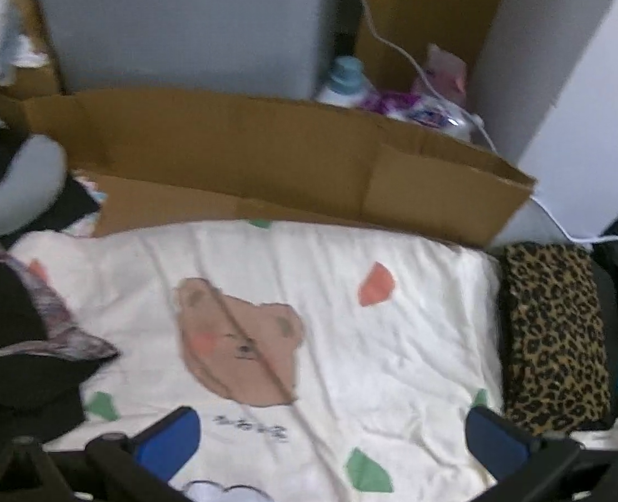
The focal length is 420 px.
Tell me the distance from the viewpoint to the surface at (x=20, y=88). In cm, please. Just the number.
57.3
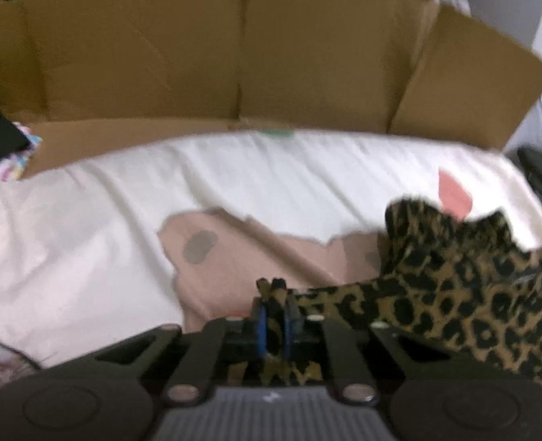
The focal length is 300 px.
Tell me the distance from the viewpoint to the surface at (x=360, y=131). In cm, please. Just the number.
37.8
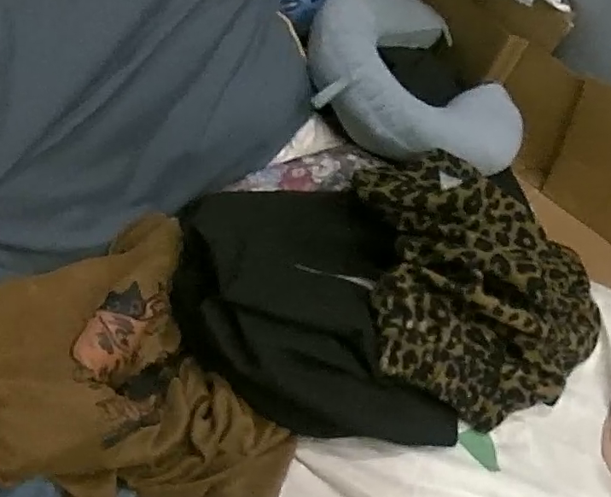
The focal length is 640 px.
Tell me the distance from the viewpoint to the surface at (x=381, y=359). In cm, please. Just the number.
55.1
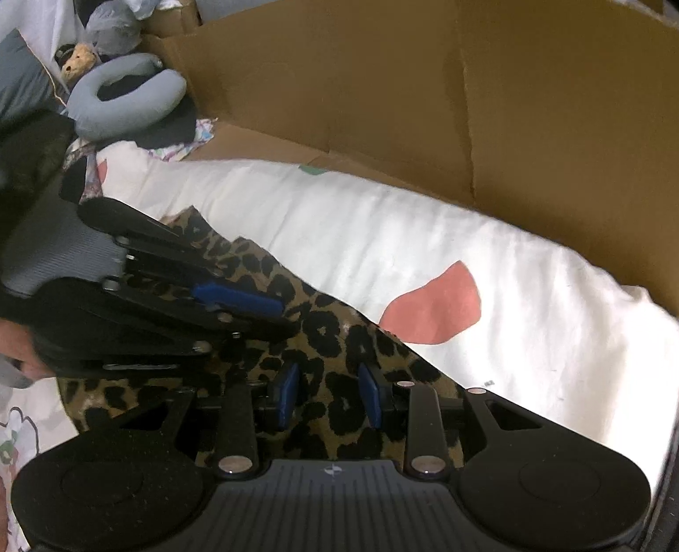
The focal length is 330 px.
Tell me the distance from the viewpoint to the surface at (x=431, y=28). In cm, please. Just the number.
17.9
